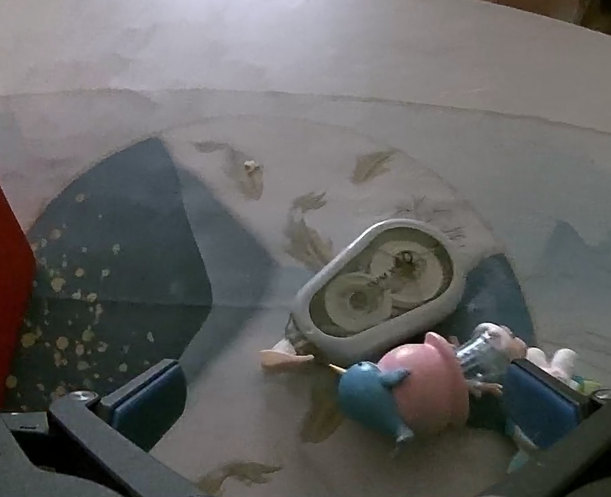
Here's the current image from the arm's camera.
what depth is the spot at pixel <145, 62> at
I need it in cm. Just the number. 30.3
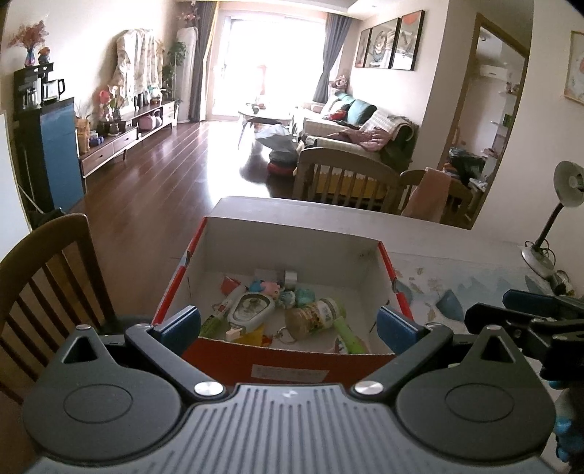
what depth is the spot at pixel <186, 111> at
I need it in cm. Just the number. 416.5
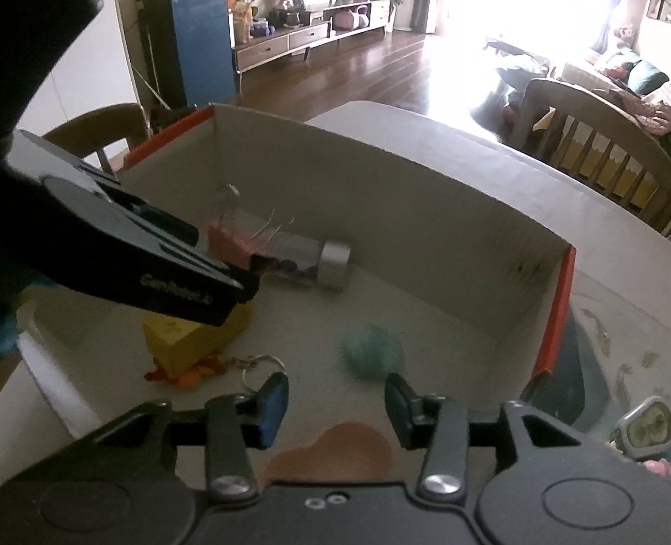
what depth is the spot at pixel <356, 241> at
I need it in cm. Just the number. 27.3
